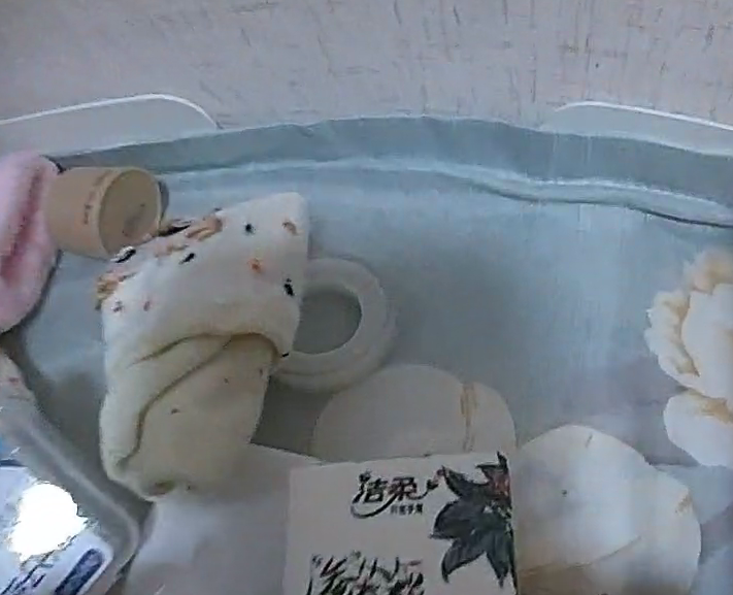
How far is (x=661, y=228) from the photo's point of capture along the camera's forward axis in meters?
0.187

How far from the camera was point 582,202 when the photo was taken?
0.193m

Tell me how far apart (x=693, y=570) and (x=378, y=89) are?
15.3 cm

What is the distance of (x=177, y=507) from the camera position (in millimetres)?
156

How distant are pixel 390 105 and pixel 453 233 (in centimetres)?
4.4

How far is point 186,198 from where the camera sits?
0.215 meters

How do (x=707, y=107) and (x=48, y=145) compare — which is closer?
(x=707, y=107)

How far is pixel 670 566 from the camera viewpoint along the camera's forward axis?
0.134m

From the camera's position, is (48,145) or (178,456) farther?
(48,145)

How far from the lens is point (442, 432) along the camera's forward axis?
161mm

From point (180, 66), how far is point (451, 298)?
107 mm

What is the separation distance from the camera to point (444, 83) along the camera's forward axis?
0.554 ft

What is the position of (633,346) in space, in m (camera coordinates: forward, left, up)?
(0.168, -0.075, -0.011)

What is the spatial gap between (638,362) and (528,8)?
0.098 metres

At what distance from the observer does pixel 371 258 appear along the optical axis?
194mm

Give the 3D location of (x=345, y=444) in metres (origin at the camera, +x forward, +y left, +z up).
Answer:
(0.163, 0.005, -0.038)

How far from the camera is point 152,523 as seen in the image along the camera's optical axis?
15.5cm

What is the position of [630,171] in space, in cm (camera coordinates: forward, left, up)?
(18.0, -7.9, 4.1)

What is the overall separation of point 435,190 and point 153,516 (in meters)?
0.130

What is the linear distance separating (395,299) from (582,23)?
0.310 feet

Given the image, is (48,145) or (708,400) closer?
(708,400)
